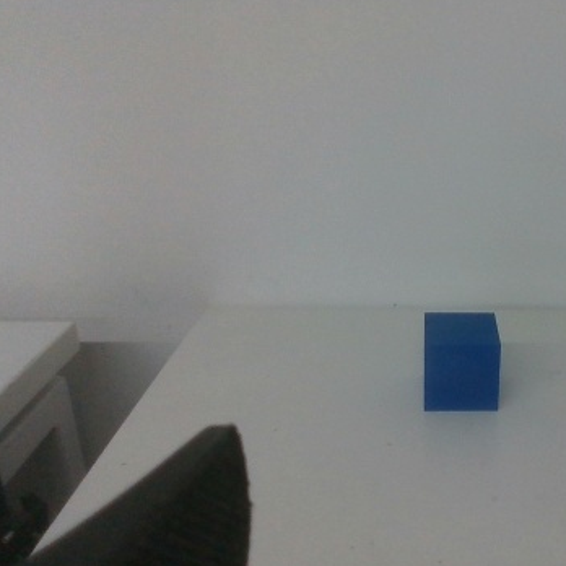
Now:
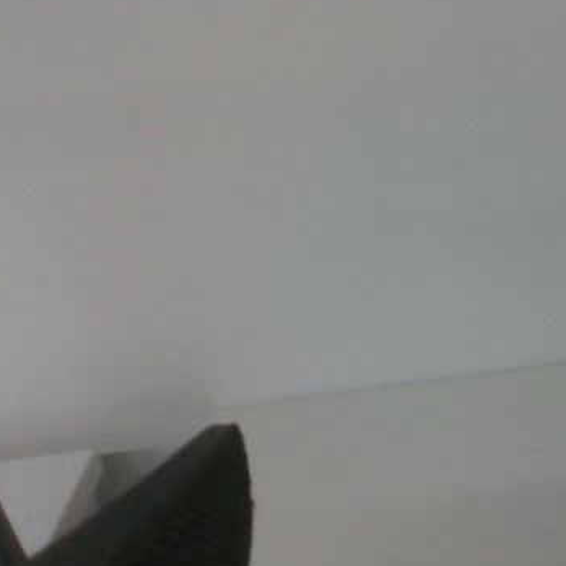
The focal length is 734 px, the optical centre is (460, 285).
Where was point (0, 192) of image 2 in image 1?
[33, 17]
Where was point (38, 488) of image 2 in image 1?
[6, 344]
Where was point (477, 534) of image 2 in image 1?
[478, 434]
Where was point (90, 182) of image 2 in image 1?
[126, 20]
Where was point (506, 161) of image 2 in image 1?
[562, 63]
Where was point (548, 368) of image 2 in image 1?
out of view
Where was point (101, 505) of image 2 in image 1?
[70, 391]
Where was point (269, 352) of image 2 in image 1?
[278, 246]
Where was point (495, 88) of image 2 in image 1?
out of view
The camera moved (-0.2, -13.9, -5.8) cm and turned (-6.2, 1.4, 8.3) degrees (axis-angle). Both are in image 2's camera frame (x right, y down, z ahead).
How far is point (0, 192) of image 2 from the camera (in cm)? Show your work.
In image 1: (33, 17)
Lens distortion: small
Without the rotation = (33, 17) rotated by (6.2, -1.4, -8.3) degrees = (-53, -11)
Shift in y = -11 - 192 = -203 px
Pixels from centre = -11 - 285 = -296 px
Depth = (focal length · move down - pixels from centre · move ahead) / shift = (734 · (-13.9) - (-296) · (-5.8)) / (-203) = (-10202.6 - 1716.8) / (-203) = -11919.4 / (-203) = 58.7 cm
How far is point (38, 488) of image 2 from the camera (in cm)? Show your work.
In image 1: (6, 344)
Lens distortion: small
Without the rotation = (6, 344) rotated by (6.2, -1.4, -8.3) degrees = (-8, 332)
Shift in y = 332 - 488 = -156 px
Pixels from centre = 332 - 285 = 47 px
Depth = (focal length · move down - pixels from centre · move ahead) / shift = (734 · (-13.9) - 47 · (-5.8)) / (-156) = (-10202.6 - (-272.6)) / (-156) = -9930 / (-156) = 63.7 cm
